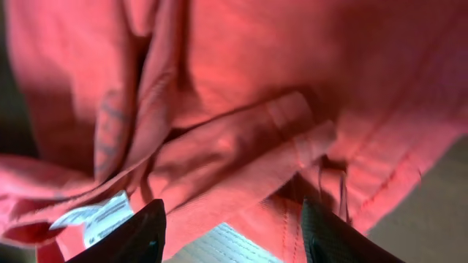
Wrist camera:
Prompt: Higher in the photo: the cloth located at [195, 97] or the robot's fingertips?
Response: the cloth located at [195, 97]

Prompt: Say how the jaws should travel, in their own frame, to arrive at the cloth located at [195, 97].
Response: 0.9 inches left; 1.0 inches up; 3.0 inches forward

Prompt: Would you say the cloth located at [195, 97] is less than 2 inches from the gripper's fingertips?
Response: no

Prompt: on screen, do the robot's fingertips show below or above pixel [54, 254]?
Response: above

